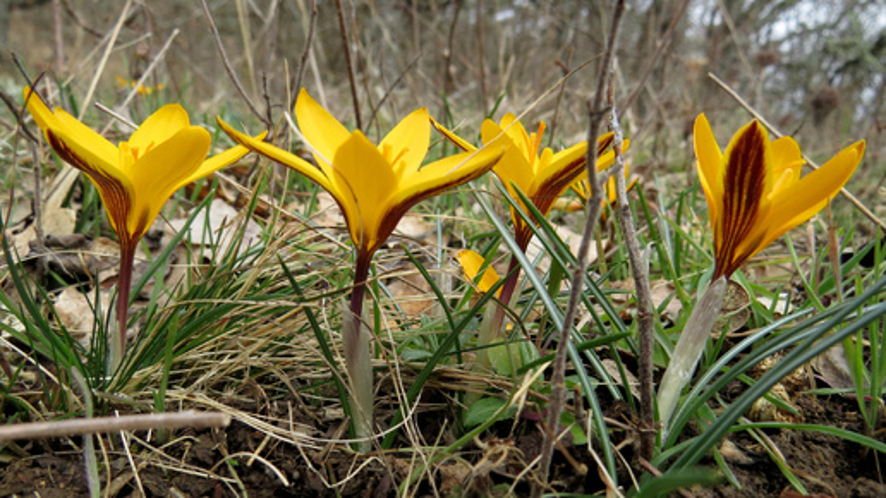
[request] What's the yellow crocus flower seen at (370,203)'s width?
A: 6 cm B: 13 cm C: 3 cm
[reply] A: 6 cm
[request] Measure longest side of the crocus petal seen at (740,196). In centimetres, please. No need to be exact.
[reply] 3 cm.
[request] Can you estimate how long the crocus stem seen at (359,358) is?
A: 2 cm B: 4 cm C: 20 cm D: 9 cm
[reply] B: 4 cm
